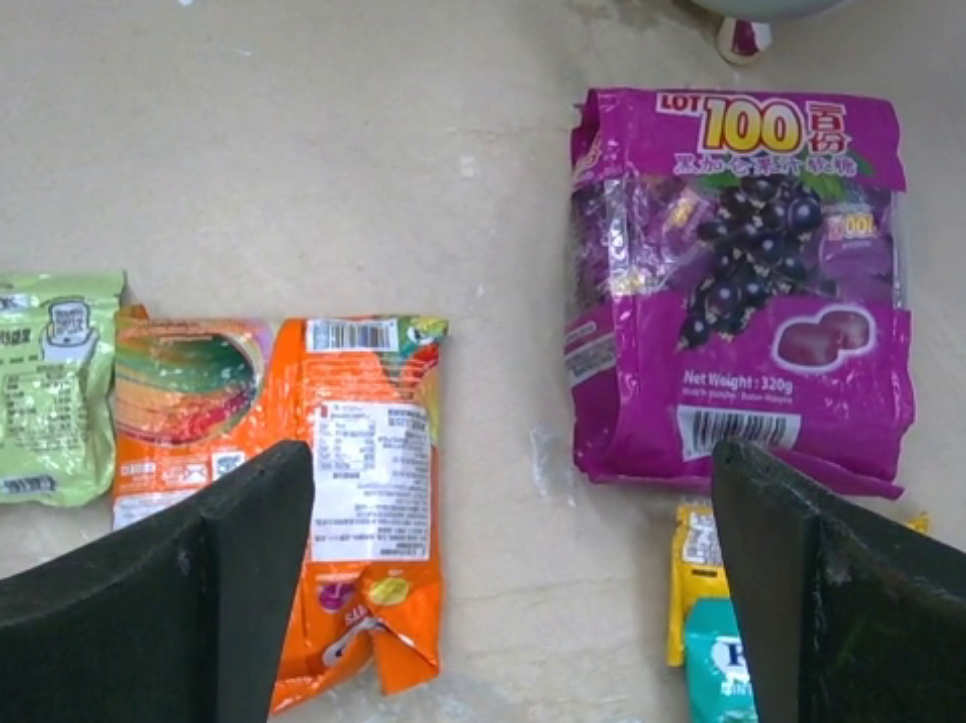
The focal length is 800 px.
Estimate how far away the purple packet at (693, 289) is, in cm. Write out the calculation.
True size: about 13.0 cm
Edges: (572, 286), (901, 296)
Apparent size = sqrt((901 - 572)^2 + (296 - 286)^2) = 329 px
Distance = focal length * true size / apparent size = 800 * 13.0 / 329 = 31.6 cm
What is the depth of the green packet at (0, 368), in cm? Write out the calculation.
True size: about 9.2 cm
Edges: (0, 275), (0, 501)
Apparent size = 501 - 275 = 226 px
Distance = focal length * true size / apparent size = 800 * 9.2 / 226 = 32.6 cm
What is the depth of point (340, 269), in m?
0.346
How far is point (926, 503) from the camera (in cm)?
35.6
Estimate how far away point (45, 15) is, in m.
0.354
